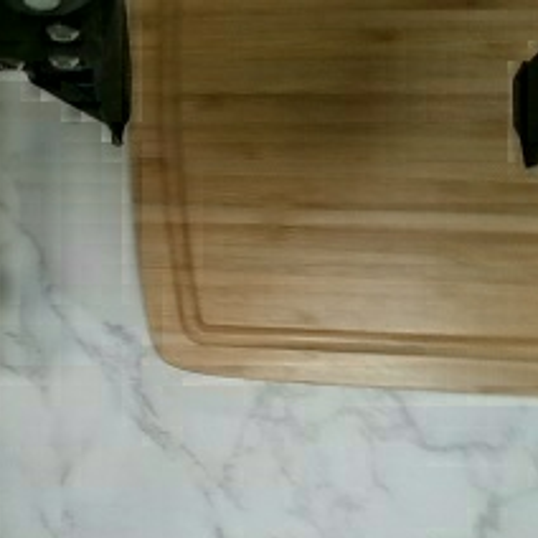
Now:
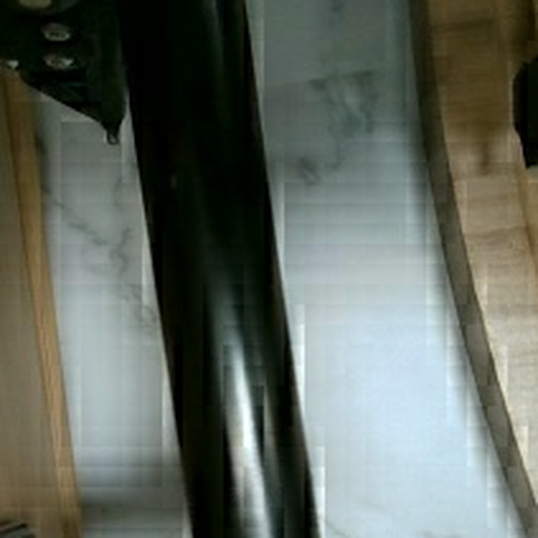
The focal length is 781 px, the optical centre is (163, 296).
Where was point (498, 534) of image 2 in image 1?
[141, 326]
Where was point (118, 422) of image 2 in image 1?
out of view
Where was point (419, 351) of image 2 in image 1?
[116, 224]
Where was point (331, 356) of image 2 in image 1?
[70, 220]
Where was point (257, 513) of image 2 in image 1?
out of view
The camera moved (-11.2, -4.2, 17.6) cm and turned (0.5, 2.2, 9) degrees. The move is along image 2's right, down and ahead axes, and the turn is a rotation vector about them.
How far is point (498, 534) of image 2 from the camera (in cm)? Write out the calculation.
Match in image 1: (141, 326)
Lens distortion: small
Corrected for the turn = (141, 326) rotated by (-0.5, -2.2, -9) degrees = (117, 338)
Shift in x = 117 − 498 = -381 px
Pixels from centre = 117 − 163 = -46 px
Depth = (focal length × move right − pixels from centre × move ahead) / shift = (781 × (-11.2) − (-46) × 17.6) / (-381) = (-8747.2 − (-809.6)) / (-381) = -7937.6 / (-381) = 20.8 cm
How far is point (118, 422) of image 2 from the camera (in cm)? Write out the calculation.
Match in image 1: out of view, so can't triangulate
Depth ≈ 22.0 cm
